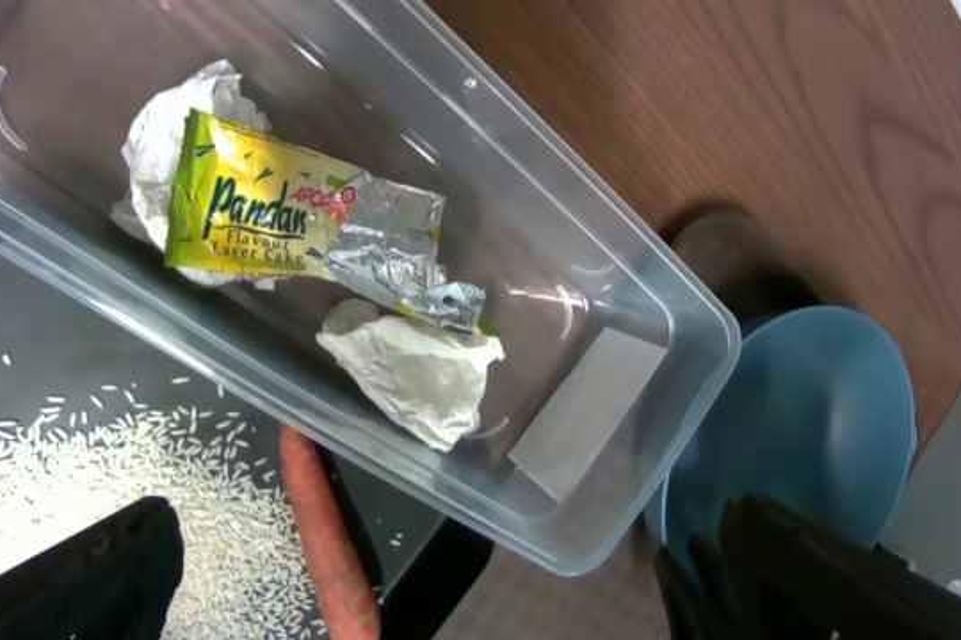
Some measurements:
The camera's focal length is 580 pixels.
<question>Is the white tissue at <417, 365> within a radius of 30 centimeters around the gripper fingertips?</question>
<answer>yes</answer>
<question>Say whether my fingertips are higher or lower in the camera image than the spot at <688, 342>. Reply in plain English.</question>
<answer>In the camera image, the fingertips appear lower than the spot at <688, 342>.</answer>
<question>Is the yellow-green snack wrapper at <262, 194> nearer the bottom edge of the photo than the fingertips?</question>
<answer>No.</answer>
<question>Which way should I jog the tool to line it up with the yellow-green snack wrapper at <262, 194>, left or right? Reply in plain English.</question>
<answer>Pretty sure it's left.</answer>
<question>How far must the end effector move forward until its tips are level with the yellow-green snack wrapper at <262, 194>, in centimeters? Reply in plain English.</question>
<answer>I'd say 15.1 centimeters.</answer>
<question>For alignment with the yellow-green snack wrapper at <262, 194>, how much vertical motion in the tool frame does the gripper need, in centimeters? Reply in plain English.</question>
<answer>I'd say 1.8 centimeters up.</answer>
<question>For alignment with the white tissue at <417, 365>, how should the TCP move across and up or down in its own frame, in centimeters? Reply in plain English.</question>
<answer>Move 1.3 centimeters left and 6.1 centimeters down.</answer>
